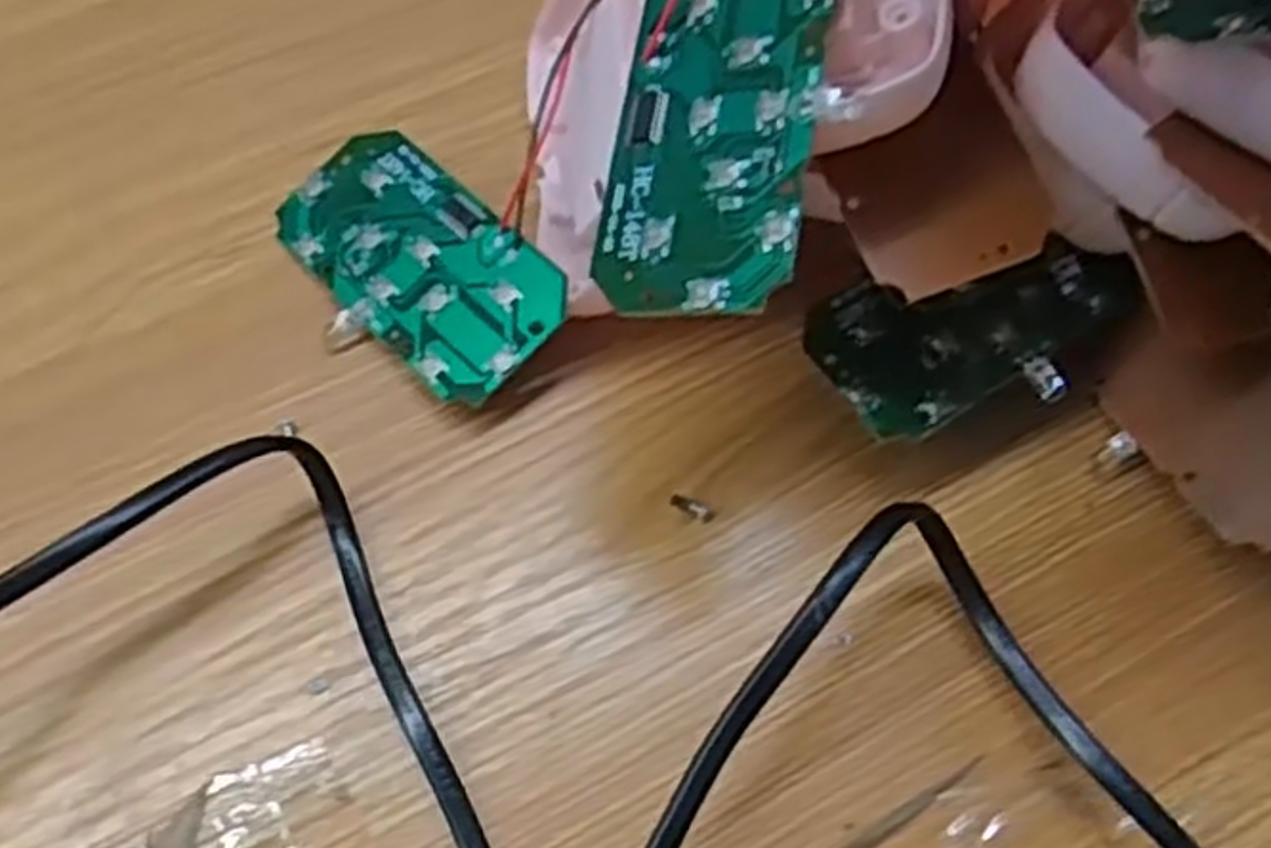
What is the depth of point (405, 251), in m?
0.269
